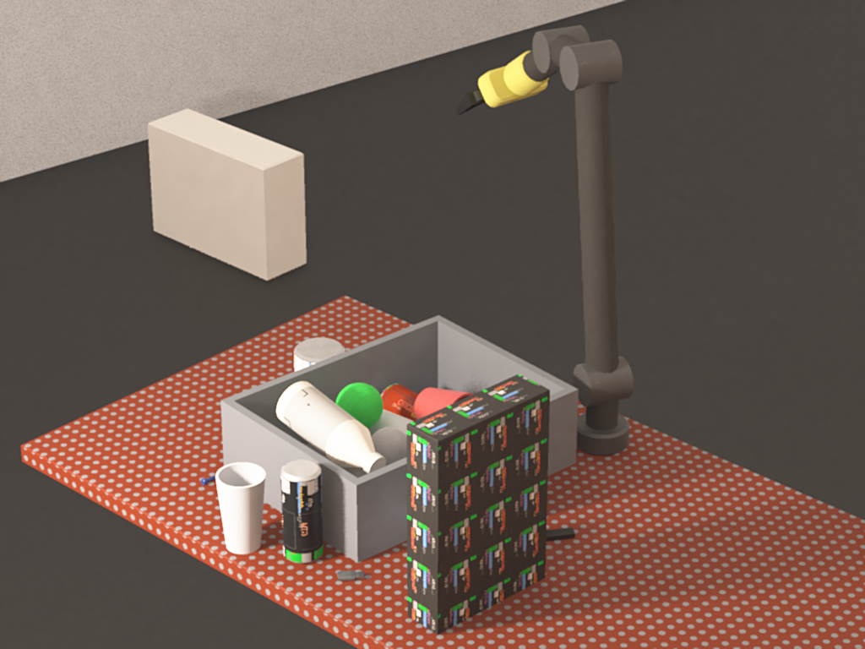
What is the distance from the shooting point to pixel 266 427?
128.70 inches

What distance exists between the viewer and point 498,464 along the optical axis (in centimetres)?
300.5

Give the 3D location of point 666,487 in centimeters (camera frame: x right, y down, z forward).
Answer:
(32.9, 22.8, 336.1)

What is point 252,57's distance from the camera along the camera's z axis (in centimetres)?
660.1

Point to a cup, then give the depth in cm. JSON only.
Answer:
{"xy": [242, 505], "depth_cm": 316.4}

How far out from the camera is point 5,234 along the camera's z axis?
19.474 feet

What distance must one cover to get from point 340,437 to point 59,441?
0.49 m

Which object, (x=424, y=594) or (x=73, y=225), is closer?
(x=424, y=594)

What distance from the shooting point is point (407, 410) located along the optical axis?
346.1 centimetres

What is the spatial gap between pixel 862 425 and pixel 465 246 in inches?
47.73

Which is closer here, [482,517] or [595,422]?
[482,517]

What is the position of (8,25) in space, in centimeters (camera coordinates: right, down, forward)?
(-107.1, -75.5, 606.6)

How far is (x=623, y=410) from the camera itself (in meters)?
5.15

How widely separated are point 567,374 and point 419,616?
2272 millimetres

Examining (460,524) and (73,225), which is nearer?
(460,524)

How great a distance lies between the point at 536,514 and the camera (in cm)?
309.5

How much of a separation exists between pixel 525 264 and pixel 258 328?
707 millimetres

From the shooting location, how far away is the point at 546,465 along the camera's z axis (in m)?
3.07
